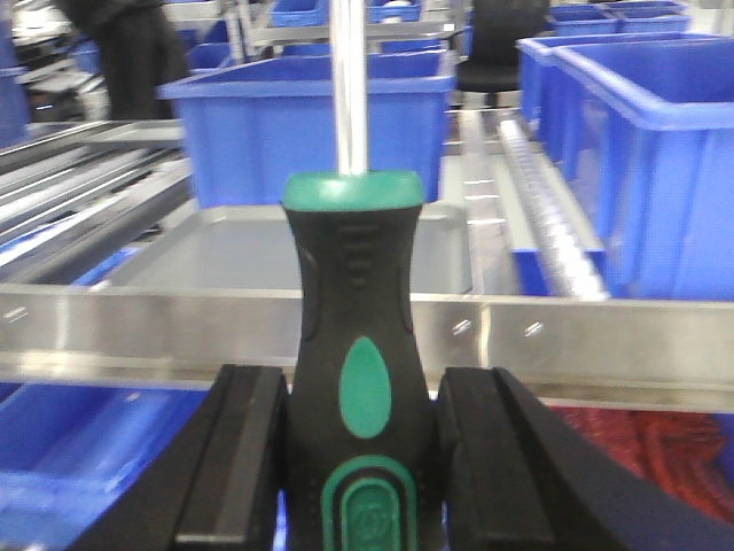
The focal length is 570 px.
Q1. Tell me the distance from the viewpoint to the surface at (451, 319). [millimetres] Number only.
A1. 448

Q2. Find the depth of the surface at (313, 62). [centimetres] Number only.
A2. 105.4

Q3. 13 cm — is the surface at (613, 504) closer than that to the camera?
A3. Yep.

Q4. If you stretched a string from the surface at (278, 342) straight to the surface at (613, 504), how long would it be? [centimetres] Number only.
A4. 42.0

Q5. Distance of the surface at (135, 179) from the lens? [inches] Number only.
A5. 43.8

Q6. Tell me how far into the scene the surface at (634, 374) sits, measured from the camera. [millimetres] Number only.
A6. 454

